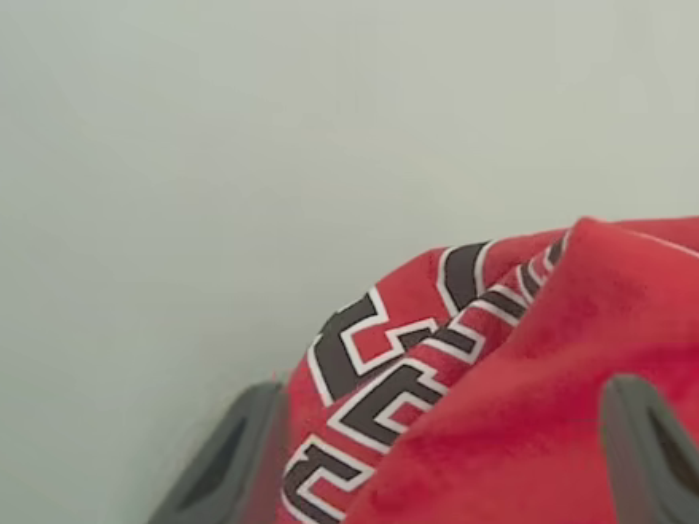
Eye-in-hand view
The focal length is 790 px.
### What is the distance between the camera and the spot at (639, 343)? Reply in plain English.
The distance from the camera to the spot at (639, 343) is 13.6 centimeters.

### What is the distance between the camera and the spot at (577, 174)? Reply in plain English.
The distance from the camera to the spot at (577, 174) is 42.2 centimeters.

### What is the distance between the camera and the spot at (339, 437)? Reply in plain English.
The distance from the camera to the spot at (339, 437) is 19.4 centimeters.

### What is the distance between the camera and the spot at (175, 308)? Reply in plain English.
The distance from the camera to the spot at (175, 308) is 41.8 centimeters.

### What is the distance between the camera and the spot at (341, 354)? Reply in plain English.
The distance from the camera to the spot at (341, 354) is 21.9 centimeters.

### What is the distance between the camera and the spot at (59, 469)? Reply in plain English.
The distance from the camera to the spot at (59, 469) is 46.3 centimeters.

